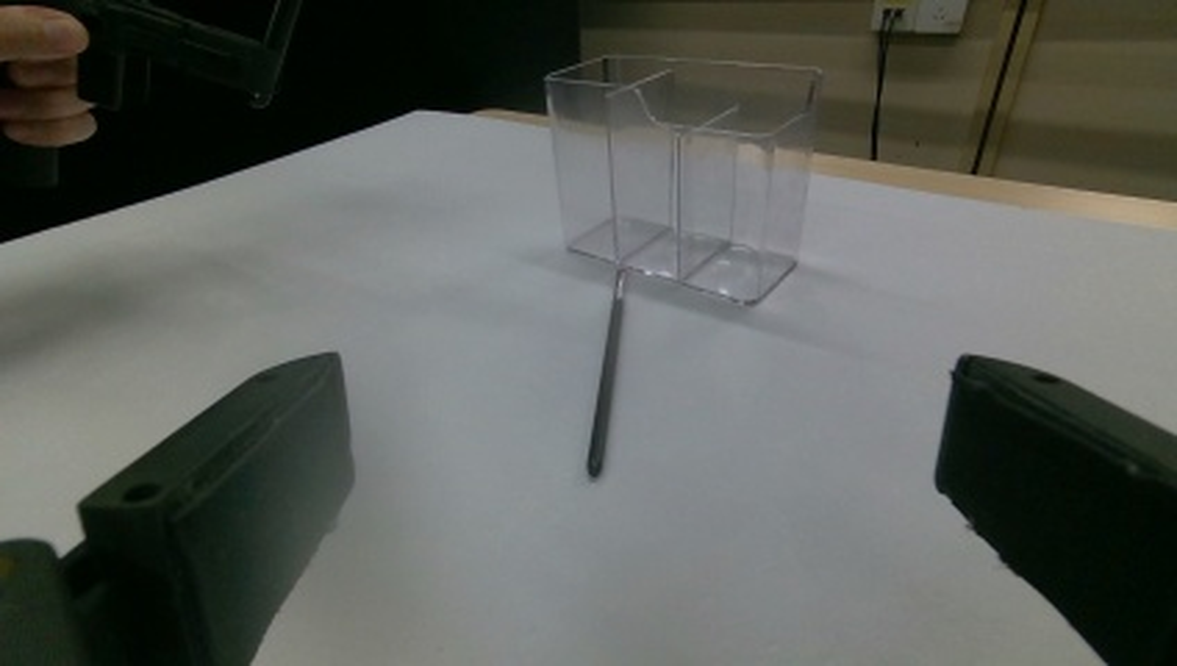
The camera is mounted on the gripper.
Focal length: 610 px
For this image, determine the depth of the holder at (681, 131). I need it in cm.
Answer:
27.3 centimetres
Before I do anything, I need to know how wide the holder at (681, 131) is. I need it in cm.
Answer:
13.1 centimetres
